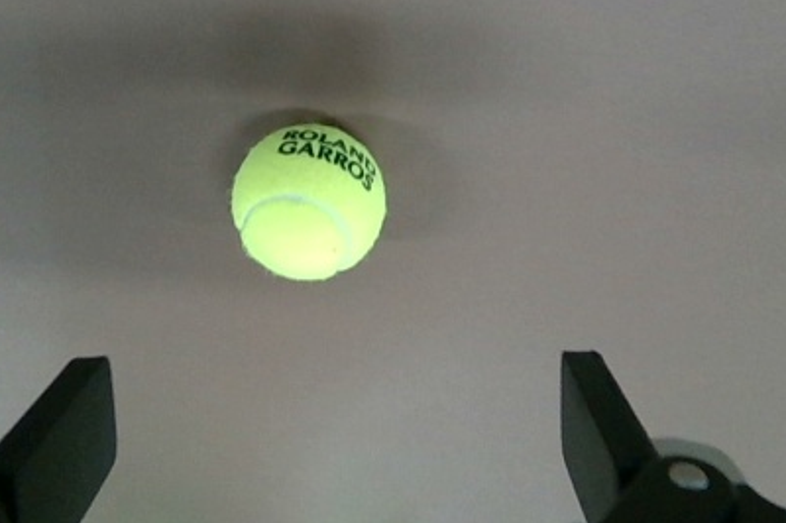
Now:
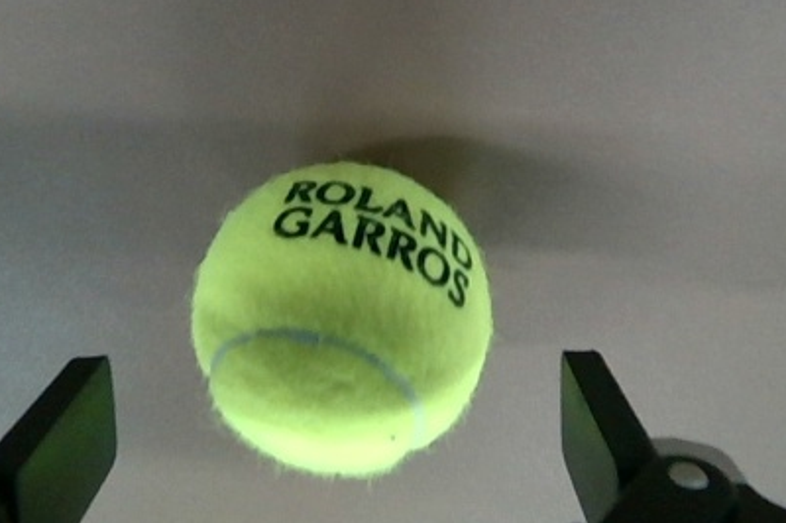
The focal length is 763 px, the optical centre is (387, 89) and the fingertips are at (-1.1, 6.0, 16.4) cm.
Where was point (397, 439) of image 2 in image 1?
[337, 252]
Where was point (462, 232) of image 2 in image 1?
[370, 158]
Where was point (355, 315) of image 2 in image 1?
[318, 190]
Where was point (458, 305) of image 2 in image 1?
[367, 190]
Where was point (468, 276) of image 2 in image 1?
[373, 177]
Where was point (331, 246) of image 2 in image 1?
[307, 158]
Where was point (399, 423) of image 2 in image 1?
[338, 243]
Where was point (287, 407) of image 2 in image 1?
[281, 234]
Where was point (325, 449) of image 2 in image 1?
[297, 259]
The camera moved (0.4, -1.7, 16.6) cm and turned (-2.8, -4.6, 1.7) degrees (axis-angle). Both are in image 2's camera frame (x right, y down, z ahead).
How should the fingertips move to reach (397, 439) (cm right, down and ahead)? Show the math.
Same point in image 1: (337, 252)
Lens distortion: small
Without the rotation = (337, 252) rotated by (2.8, 4.6, -1.7) degrees = (403, 214)
Disparity in y = 214 - 439 = -225 px
Pixels from centre = 214 - 89 = 125 px
Depth = (focal length * move down - pixels from centre * move ahead) / disparity = (763 * (-1.7) - 125 * 16.6) / (-225) = (-1297.1 - 2075) / (-225) = -3372.1 / (-225) = 15.0 cm
Right of the camera = (x - centre x) * depth / focal length = (397 - 387) * 15.0 / 763 = 0.2 cm
Down from the camera = (y - centre y) * depth / focal length = (439 - 89) * 15.0 / 763 = 6.9 cm
From the fingertips = (right, down, depth) - fingertips = (0.2, 6.9, 15.0) - (-1.1, 6.0, 16.4) = (1.3, 0.9, -1.4) cm
If I closed now, would that point be between the fingertips? yes
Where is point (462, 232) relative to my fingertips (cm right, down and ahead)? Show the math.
Same point in image 1: (370, 158)
Lens distortion: small
Without the rotation = (370, 158) rotated by (2.8, 4.6, -1.7) degrees = (433, 120)
Disparity in y = 120 - 232 = -112 px
Pixels from centre = 120 - 89 = 31 px
Depth = (focal length * move down - pixels from centre * move ahead) / disparity = (763 * (-1.7) - 31 * 16.6) / (-112) = (-1297.1 - 514.6) / (-112) = -1811.7 / (-112) = 16.2 cm
Right of the camera = (x - centre x) * depth / focal length = (462 - 387) * 16.2 / 763 = 1.6 cm
Down from the camera = (y - centre y) * depth / focal length = (232 - 89) * 16.2 / 763 = 3.0 cm
From the fingertips = (right, down, depth) - fingertips = (1.6, 3.0, 16.2) - (-1.1, 6.0, 16.4) = (2.7, -3.0, -0.2) cm
If I closed now, would that point be between the fingertips? no
